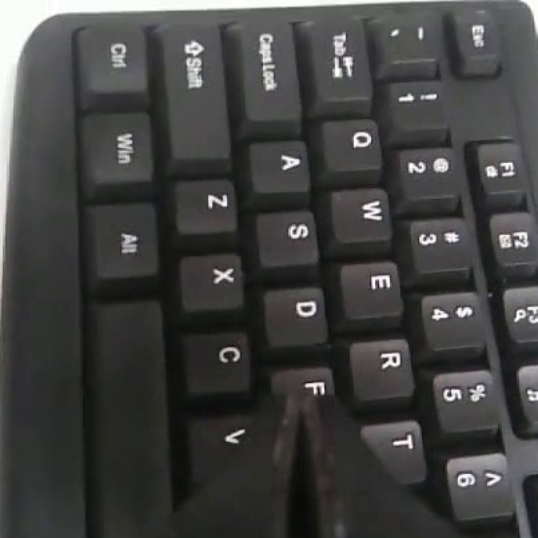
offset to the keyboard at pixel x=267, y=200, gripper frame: Left by 0.7 centimeters, up by 3.8 centimeters, forward by 5.9 centimeters
